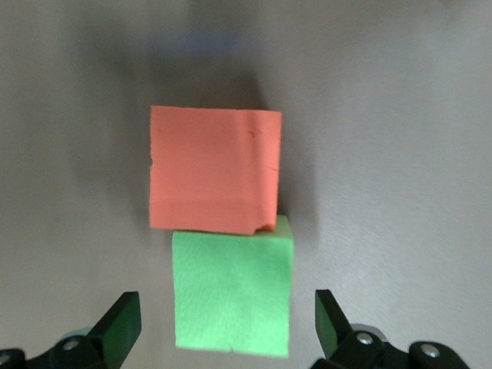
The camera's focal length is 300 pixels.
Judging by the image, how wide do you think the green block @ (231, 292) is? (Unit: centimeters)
5.8cm.
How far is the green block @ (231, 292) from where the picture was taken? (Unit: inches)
5.8in.
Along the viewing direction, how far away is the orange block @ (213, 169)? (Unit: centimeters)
14.0cm.
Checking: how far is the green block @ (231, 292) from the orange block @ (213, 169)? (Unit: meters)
0.062m.
